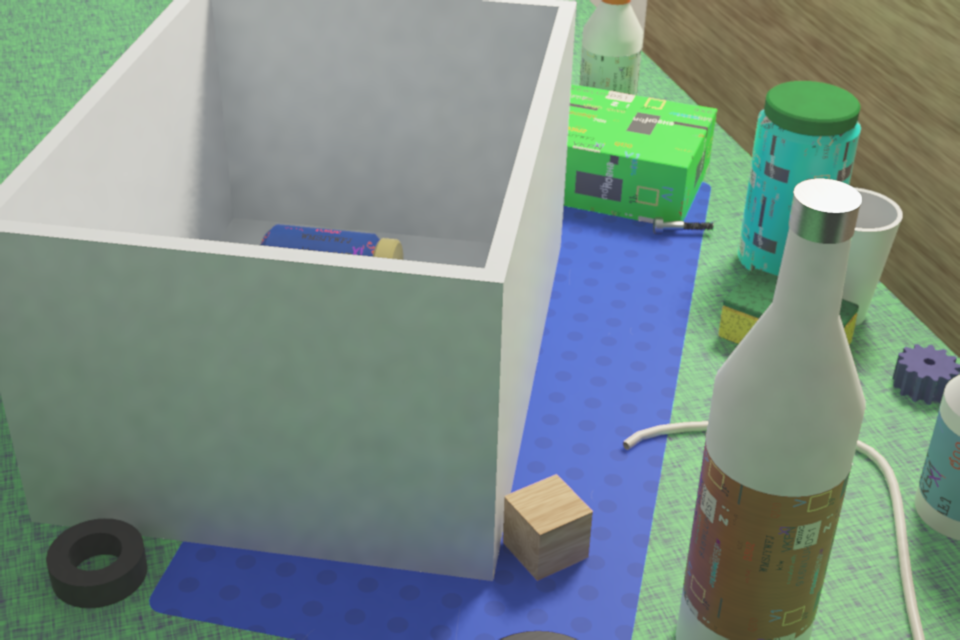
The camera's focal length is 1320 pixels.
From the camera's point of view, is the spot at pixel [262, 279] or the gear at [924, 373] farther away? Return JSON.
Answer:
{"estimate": "gear at [924, 373]"}
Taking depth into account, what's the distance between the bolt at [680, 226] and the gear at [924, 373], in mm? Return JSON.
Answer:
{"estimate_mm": 270}
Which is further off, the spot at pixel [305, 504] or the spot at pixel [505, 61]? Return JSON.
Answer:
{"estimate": "spot at pixel [505, 61]"}
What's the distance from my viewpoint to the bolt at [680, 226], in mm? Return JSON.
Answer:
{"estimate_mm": 1149}
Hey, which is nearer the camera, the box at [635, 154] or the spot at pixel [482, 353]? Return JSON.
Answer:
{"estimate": "spot at pixel [482, 353]"}
